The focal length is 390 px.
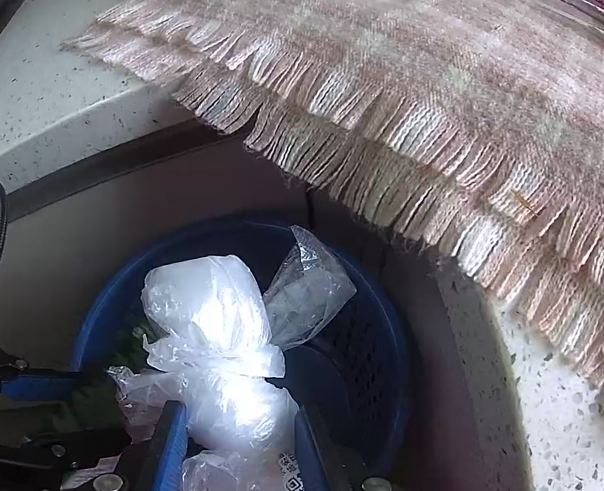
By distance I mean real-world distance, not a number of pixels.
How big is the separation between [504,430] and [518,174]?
0.08 m

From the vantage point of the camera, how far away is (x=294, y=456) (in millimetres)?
105

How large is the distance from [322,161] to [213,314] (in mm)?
68

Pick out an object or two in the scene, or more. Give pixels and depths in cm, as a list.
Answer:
- tabletop (58, 84): 18.0 cm

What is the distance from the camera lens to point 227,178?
26.5cm

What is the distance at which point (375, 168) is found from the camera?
0.13 m

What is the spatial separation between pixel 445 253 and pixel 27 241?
29.3 centimetres

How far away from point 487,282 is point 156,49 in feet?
0.60

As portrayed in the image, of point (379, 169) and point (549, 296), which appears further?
point (379, 169)

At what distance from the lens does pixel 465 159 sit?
11.8cm

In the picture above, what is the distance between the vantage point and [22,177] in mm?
179

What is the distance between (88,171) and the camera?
0.21 meters

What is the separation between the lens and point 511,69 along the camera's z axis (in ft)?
0.43

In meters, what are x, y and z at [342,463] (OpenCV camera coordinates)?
(0.011, 0.051, 0.081)

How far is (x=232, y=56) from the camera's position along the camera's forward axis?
15.9cm

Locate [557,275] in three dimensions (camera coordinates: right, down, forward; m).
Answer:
(0.078, 0.005, 0.098)

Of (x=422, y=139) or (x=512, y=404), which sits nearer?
(x=512, y=404)

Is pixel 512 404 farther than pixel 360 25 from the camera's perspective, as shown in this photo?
No
